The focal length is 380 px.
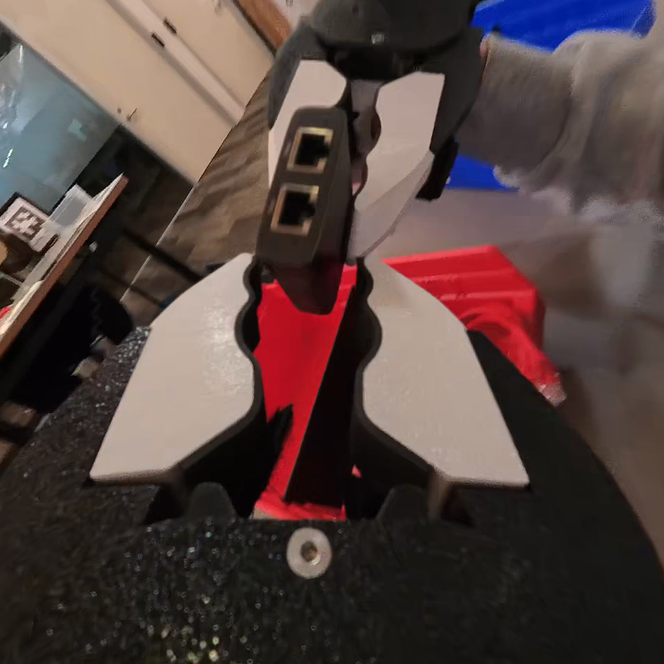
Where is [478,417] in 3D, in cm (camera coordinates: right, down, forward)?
(2.7, 1.5, 7.7)

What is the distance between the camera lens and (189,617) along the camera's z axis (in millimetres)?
47

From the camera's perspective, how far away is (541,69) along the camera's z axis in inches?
8.84

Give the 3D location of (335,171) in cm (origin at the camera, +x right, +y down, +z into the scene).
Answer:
(0.1, -4.9, 10.9)

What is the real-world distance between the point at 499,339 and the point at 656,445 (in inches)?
4.27

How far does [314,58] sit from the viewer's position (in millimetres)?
166

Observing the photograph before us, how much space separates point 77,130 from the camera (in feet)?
10.348

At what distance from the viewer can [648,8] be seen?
1.167 ft

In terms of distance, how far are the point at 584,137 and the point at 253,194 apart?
286.3 centimetres

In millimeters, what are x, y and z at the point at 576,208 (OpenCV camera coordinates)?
(175, -92, 280)

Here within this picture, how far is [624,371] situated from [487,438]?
0.280 meters

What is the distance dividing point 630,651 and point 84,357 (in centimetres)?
210.1

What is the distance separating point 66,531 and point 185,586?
22 millimetres

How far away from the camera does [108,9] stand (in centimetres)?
317.7

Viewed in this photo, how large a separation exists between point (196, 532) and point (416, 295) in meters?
0.077

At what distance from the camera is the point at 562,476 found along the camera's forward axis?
6.9cm

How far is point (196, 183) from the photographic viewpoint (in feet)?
13.012

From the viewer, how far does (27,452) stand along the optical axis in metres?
0.064
